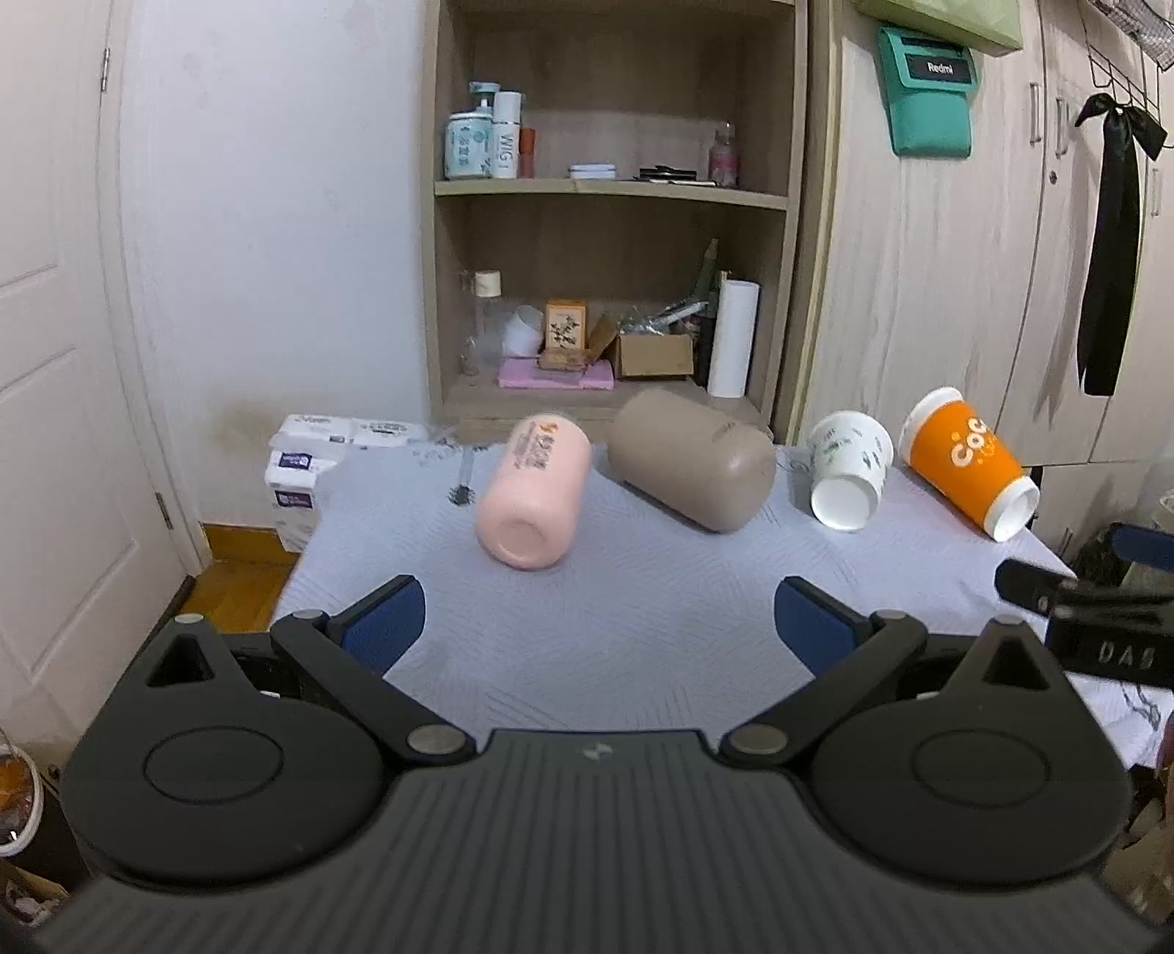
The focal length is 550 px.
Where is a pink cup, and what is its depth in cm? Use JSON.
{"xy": [534, 490], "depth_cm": 30.8}
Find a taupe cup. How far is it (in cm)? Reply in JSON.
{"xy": [692, 457], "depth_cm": 35.1}
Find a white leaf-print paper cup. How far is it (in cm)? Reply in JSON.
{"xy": [850, 468], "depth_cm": 36.0}
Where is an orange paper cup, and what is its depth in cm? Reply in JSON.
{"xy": [967, 464], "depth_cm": 38.2}
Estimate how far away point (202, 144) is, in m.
0.819
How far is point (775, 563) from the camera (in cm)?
34.4
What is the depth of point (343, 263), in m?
0.985
